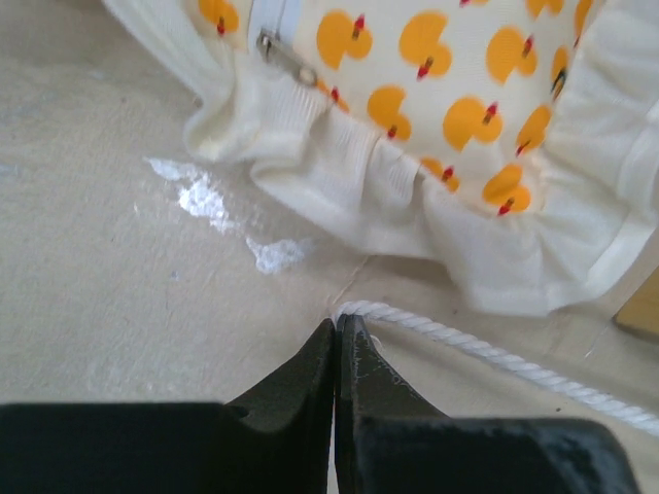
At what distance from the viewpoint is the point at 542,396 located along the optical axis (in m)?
0.18

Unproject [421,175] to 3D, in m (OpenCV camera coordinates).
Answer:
(0.029, -0.022, 0.136)

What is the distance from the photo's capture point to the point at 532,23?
0.12 metres

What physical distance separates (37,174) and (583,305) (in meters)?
0.23

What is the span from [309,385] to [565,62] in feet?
0.41

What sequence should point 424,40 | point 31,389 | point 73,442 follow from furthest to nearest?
1. point 31,389
2. point 424,40
3. point 73,442

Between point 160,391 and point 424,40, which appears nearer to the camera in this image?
point 424,40

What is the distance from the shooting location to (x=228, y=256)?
0.18 metres

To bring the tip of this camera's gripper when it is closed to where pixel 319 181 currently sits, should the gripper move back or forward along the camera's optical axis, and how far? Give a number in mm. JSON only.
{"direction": "back", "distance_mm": 24}

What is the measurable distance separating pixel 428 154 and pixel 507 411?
0.12 m

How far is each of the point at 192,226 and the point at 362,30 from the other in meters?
0.10

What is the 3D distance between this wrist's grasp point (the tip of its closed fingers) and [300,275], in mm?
37

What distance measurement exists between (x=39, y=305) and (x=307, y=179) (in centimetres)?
12.2

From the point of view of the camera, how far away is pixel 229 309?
17.7 cm

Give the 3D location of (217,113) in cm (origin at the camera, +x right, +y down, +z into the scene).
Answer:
(-3.0, -3.6, 12.4)

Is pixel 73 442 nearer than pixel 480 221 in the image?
Yes

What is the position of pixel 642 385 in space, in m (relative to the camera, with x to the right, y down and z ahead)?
(0.139, 0.062, 0.183)

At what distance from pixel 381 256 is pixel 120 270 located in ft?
0.33

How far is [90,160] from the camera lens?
174 millimetres

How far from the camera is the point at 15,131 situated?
0.17 m

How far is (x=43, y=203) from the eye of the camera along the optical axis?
0.17 metres

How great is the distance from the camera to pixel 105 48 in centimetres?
17.4

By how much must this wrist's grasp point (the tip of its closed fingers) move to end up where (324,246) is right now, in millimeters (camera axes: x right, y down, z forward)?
(-6, -26, 30)

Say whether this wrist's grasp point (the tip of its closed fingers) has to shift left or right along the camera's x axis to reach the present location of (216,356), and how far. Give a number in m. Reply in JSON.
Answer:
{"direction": "left", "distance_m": 0.049}

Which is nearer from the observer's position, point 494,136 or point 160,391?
point 494,136

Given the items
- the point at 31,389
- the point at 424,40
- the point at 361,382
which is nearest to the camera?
the point at 361,382

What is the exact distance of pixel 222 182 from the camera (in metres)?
0.18
